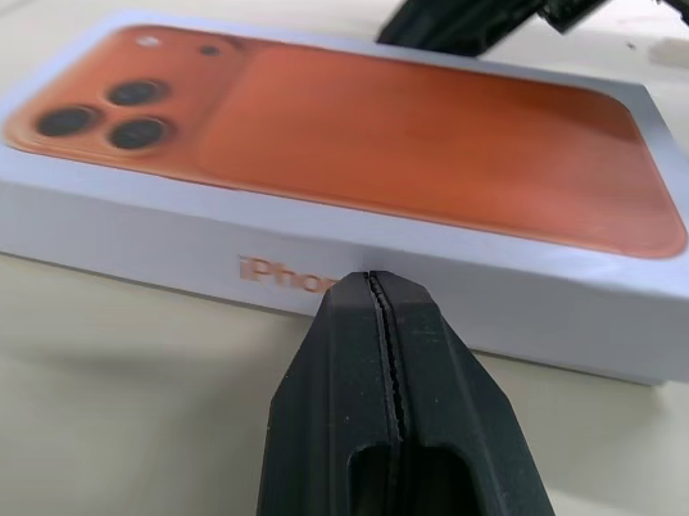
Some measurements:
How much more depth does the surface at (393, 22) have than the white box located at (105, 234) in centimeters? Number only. 6.3
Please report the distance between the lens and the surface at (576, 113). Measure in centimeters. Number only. 14.0
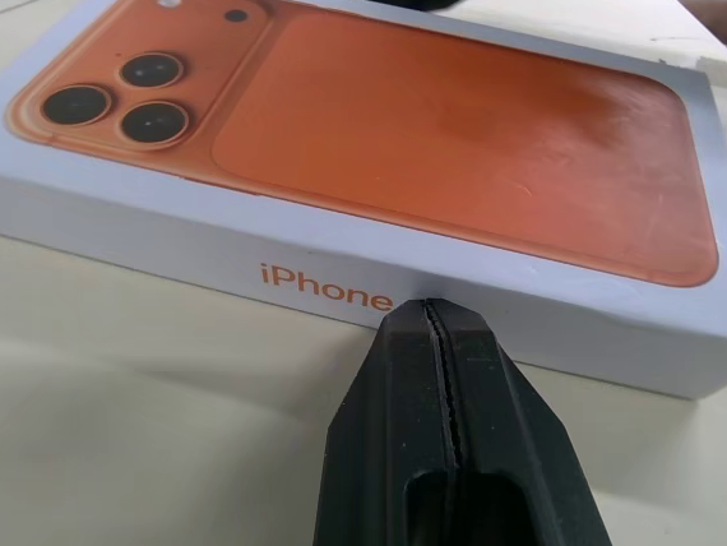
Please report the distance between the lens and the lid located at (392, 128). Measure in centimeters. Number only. 11.2
